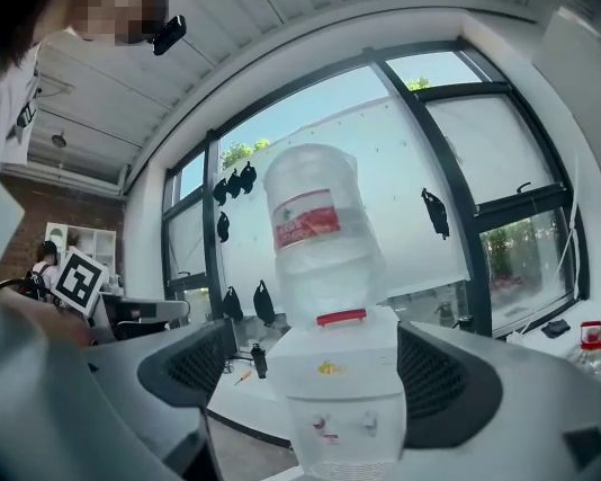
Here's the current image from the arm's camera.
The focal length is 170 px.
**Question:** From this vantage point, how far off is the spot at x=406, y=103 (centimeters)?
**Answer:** Maybe 79.5 cm.

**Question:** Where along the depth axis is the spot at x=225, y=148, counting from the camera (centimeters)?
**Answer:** Close to 162.7 cm.

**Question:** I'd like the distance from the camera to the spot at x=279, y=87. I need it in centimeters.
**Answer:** 131.0 cm or so.

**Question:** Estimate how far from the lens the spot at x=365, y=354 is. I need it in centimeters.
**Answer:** That's 26.2 cm.

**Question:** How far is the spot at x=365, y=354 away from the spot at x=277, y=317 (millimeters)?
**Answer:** The distance is about 977 mm.

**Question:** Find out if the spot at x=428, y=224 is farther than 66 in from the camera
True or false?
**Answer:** False.

